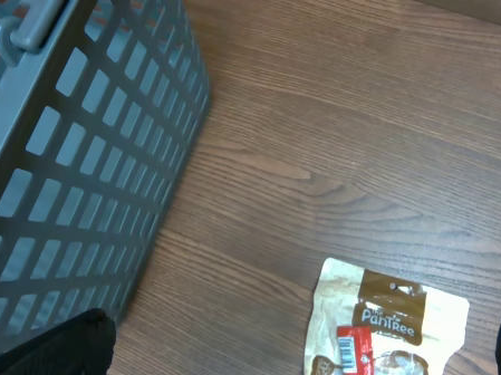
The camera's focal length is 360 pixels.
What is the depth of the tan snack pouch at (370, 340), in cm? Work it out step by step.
Real size: about 14.5 cm
Endpoints: (308, 329), (450, 355)
Size in the image = sqrt((450 - 308)^2 + (355 - 329)^2) = 144 px
Distance from the camera = focal length * real size / size in the image = 360 * 14.5 / 144 = 36.2 cm
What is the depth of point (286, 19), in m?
0.458
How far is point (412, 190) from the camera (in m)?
0.407
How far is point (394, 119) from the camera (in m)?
0.424
